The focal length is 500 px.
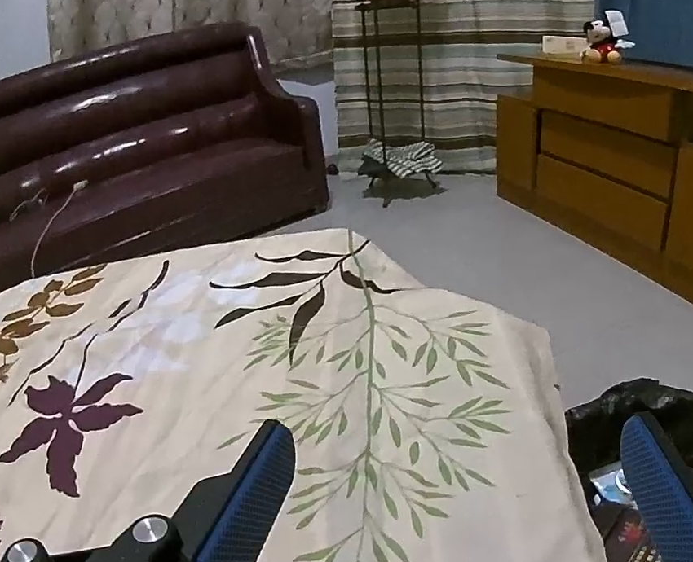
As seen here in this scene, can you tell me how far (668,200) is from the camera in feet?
4.117

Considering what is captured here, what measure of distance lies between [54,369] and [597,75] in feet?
5.286

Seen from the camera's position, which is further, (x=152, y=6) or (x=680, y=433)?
(x=152, y=6)

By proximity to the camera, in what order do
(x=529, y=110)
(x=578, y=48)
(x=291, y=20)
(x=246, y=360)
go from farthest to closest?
(x=291, y=20) > (x=529, y=110) > (x=578, y=48) > (x=246, y=360)

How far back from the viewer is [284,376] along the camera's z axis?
33.5 centimetres

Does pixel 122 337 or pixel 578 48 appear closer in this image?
pixel 122 337

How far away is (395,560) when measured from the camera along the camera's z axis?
0.199m

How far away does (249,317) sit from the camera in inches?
15.87

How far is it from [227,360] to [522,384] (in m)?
0.207

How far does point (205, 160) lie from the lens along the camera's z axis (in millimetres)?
2112

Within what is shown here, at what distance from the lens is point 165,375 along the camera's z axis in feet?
1.149

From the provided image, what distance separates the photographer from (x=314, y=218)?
2.265 metres

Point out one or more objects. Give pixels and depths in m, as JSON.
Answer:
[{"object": "floral cloth", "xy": [165, 401], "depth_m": 0.323}]

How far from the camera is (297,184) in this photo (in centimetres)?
217.3

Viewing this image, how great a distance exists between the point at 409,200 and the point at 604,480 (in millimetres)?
1987

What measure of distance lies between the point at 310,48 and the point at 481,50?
0.925 metres

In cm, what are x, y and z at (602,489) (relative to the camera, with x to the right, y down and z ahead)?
(23.2, 19.8, 39.4)

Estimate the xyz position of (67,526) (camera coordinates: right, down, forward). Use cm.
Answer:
(-17.1, 13.6, 23.3)
